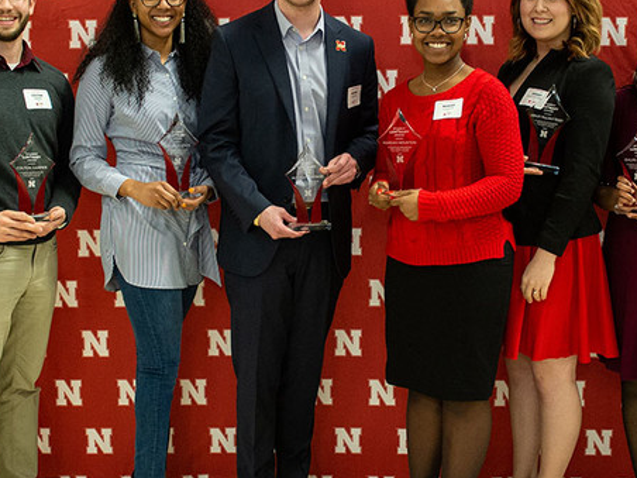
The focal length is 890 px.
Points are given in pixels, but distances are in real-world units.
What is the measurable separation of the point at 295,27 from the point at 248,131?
381mm

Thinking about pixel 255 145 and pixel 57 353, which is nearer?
pixel 255 145

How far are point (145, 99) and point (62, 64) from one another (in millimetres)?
651

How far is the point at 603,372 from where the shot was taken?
349 cm

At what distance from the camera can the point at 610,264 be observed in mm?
3022

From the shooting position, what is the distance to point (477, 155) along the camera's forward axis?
109 inches

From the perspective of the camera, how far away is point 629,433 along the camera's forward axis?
310cm

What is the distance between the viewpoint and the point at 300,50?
3000mm

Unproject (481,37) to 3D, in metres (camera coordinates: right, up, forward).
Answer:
(0.62, 0.77, 3.38)

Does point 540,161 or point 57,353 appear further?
point 57,353

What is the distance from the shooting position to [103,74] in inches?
119

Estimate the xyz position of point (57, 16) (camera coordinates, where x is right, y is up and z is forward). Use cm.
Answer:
(-99, 84, 345)

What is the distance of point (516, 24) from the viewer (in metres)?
2.96

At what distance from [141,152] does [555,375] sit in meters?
1.61

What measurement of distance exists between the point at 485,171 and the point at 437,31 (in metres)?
0.45

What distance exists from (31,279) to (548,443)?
1.87 metres

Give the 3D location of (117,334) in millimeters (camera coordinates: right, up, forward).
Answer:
(-796, -382, 3589)

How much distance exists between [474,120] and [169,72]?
1.07 meters

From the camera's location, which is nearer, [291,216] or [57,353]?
[291,216]

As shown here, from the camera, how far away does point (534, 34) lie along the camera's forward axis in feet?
9.38

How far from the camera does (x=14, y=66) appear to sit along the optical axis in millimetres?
3030
